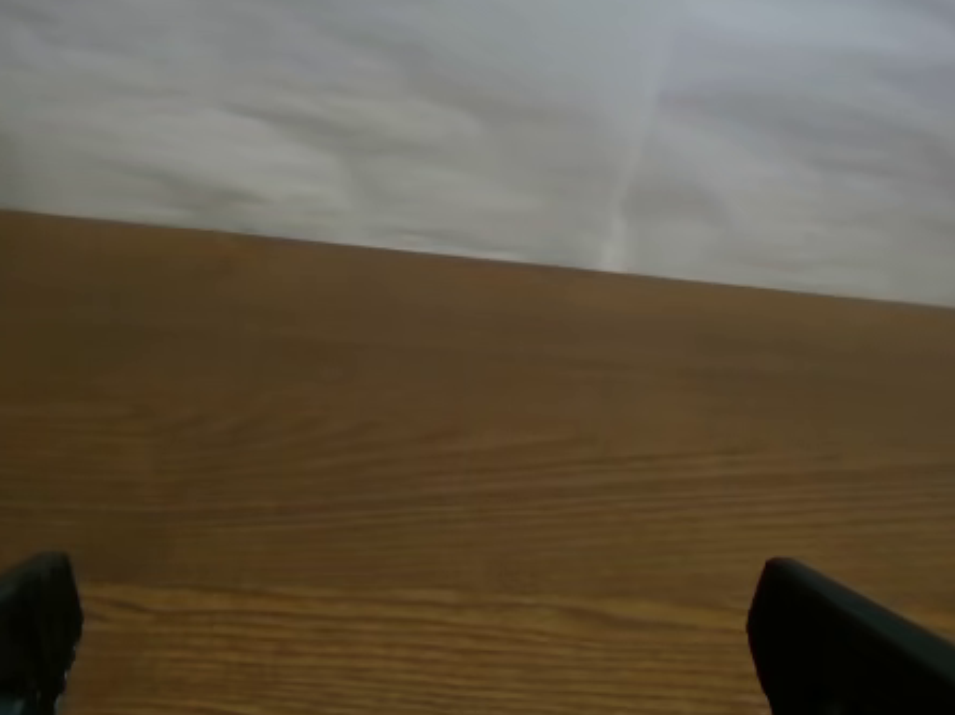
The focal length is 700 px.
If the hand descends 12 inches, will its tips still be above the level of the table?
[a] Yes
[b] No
b
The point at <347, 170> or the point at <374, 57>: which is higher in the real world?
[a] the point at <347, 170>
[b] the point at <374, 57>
b
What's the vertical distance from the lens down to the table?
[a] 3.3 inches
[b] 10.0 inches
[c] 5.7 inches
b
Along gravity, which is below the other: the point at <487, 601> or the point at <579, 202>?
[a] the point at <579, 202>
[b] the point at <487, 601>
b
